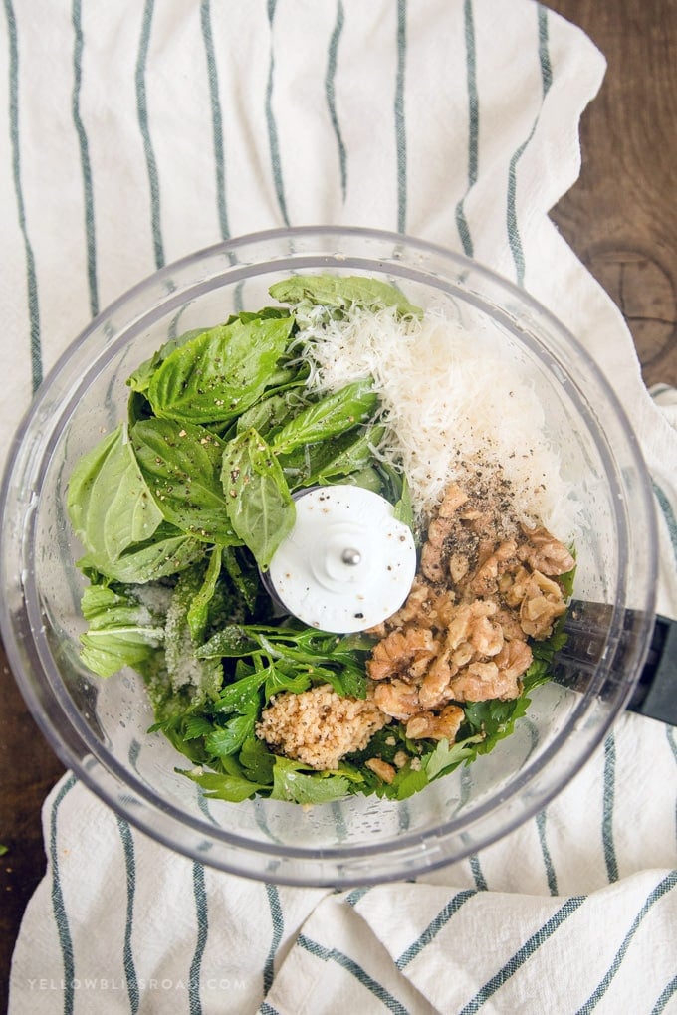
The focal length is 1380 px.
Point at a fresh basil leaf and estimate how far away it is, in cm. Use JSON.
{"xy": [341, 293], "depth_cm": 40.2}
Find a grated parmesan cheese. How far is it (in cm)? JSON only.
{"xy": [449, 407], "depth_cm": 39.1}
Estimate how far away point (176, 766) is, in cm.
40.7
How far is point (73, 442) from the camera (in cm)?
40.1
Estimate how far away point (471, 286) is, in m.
0.405
